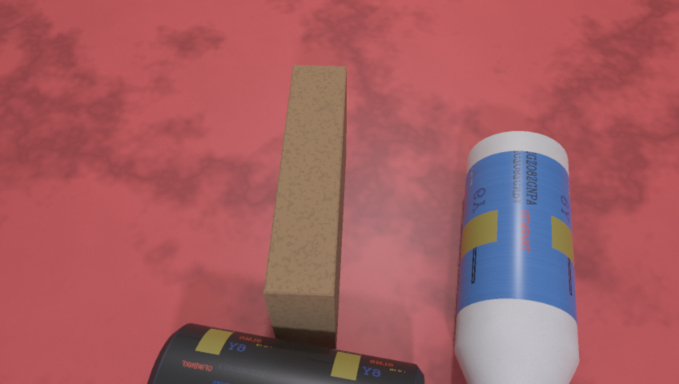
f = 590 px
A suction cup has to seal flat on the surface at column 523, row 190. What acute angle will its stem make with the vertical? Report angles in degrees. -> 5
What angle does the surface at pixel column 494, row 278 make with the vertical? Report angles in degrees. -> 57
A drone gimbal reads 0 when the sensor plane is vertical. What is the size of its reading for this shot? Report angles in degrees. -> 55
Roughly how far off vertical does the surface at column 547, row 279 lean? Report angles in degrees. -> 74
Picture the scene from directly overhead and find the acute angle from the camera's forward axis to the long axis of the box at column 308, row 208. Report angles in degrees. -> 3
